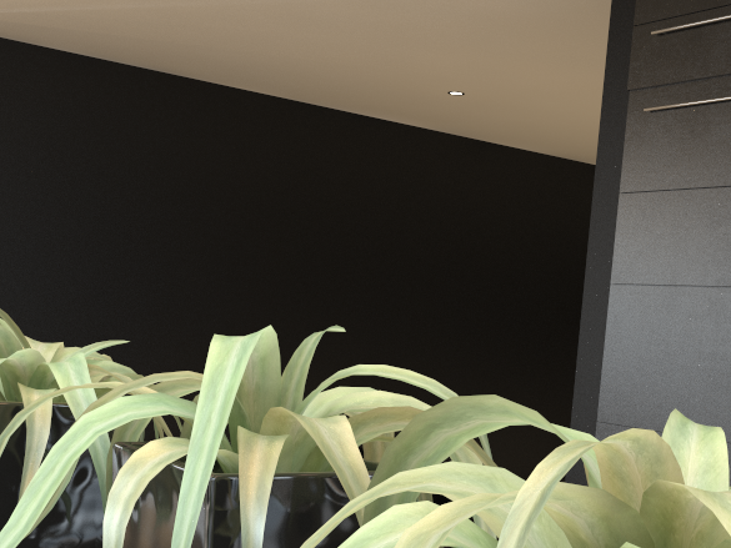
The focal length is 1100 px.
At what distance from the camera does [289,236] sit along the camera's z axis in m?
7.59

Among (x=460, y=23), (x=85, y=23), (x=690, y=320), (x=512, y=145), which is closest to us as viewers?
(x=690, y=320)

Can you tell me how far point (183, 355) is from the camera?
7151mm

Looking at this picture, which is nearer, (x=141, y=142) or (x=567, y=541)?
(x=567, y=541)

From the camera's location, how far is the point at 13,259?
656 cm

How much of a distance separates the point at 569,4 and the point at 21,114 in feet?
10.8

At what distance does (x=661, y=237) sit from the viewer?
4.03 metres

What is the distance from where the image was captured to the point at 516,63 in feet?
19.9

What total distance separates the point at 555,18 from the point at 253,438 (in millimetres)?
4798

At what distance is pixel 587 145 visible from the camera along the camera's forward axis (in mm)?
8357

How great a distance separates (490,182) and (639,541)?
8.27m

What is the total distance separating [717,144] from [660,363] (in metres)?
0.79

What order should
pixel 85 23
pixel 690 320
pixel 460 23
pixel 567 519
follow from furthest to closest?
pixel 85 23 → pixel 460 23 → pixel 690 320 → pixel 567 519

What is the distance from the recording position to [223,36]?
608 centimetres

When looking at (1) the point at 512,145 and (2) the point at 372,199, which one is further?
(1) the point at 512,145

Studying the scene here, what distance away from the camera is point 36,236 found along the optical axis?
6638mm

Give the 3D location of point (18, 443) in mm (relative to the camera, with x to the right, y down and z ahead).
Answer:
(-305, 149, 968)

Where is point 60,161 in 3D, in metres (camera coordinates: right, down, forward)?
(-1.79, -0.64, 6.72)

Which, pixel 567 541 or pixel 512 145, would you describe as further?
pixel 512 145

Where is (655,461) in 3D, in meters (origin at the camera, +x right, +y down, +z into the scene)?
(0.10, 0.06, 0.38)

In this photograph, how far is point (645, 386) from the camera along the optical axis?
4.01m

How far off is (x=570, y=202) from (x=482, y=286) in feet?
3.69

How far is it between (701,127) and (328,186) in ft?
13.4
